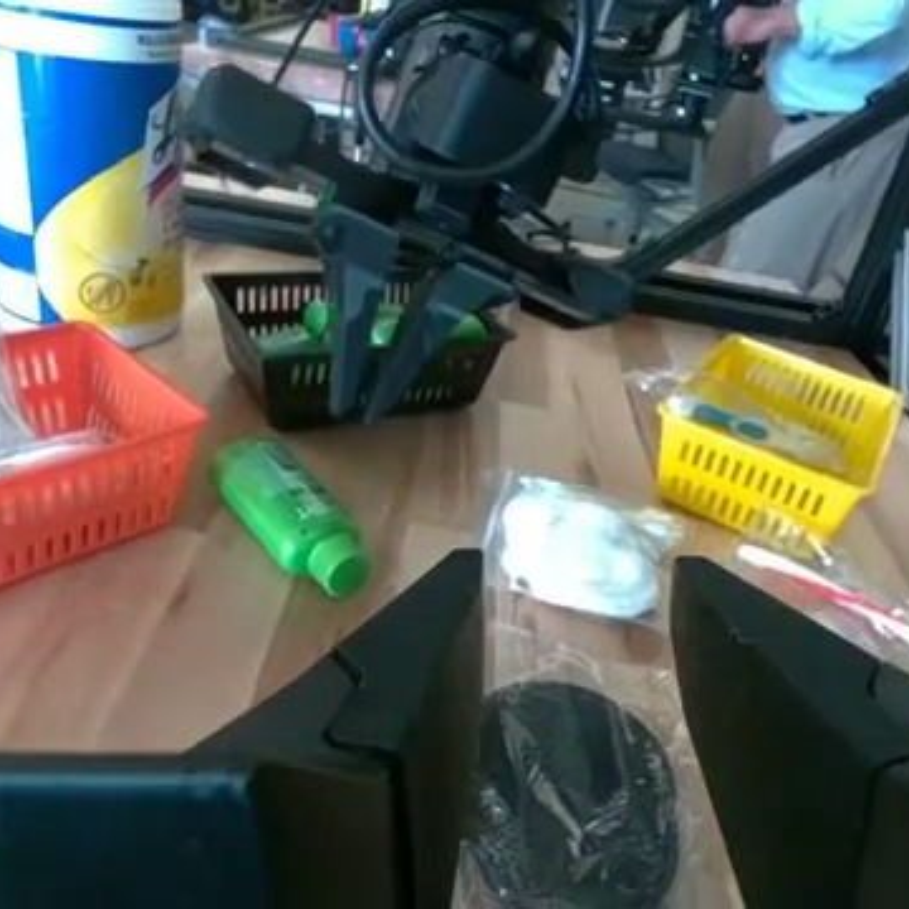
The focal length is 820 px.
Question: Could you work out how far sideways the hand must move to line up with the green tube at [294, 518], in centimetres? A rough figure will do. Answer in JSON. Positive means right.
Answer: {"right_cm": -10}

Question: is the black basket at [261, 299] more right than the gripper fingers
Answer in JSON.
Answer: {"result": false}

